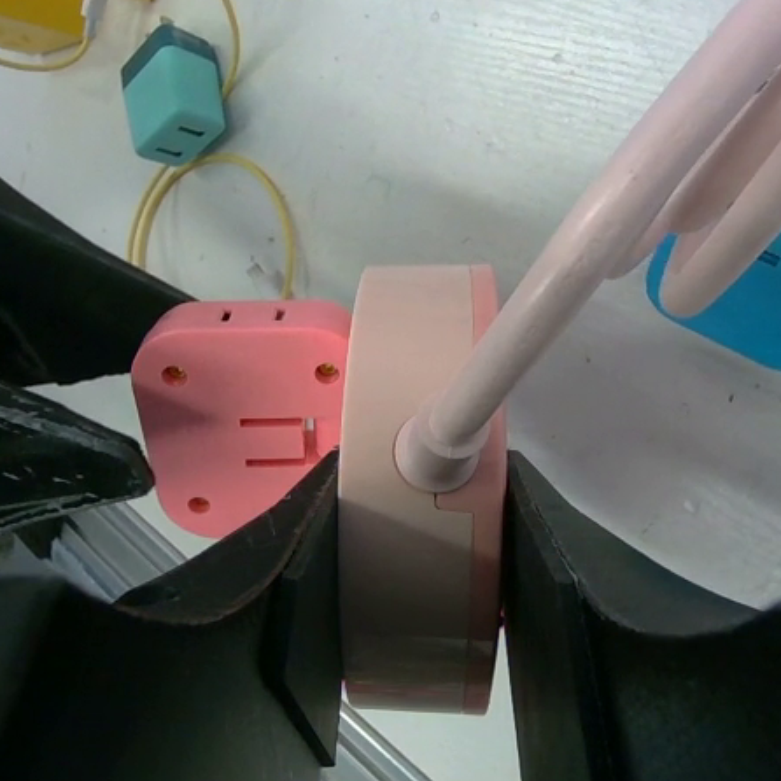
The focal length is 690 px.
<question>Seen from the camera, does reaching the yellow power block located at column 7, row 0 from its left put the hand between the teal charger and the yellow power block located at column 7, row 0?</question>
<answer>no</answer>
<question>In a mirror-image copy of this photo, is the teal charger to the left or right of the yellow power block located at column 7, row 0?</question>
<answer>left</answer>
